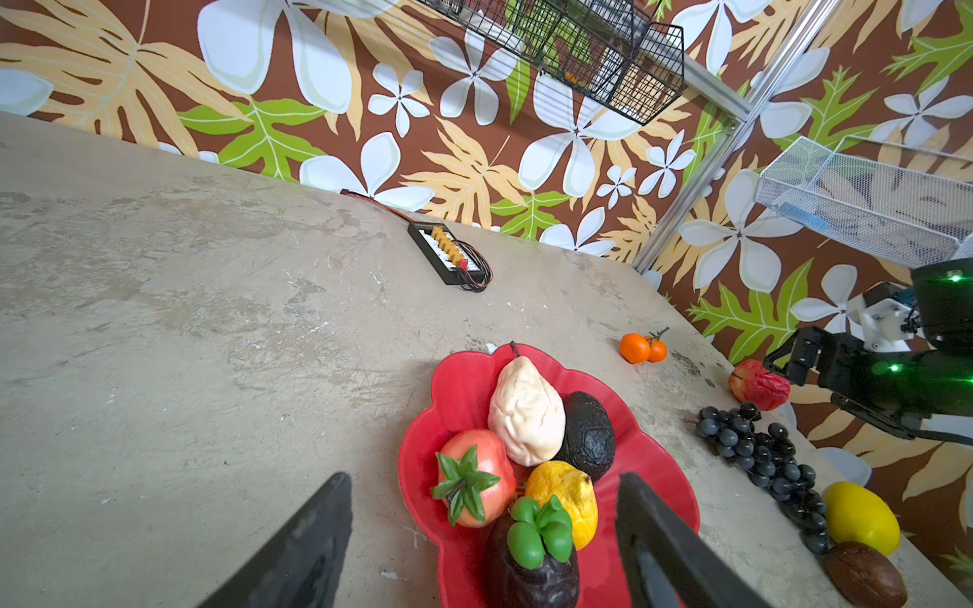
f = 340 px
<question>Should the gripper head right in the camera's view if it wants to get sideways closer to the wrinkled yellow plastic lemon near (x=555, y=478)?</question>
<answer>yes</answer>
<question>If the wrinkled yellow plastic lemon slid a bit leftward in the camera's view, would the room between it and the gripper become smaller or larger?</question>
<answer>smaller</answer>
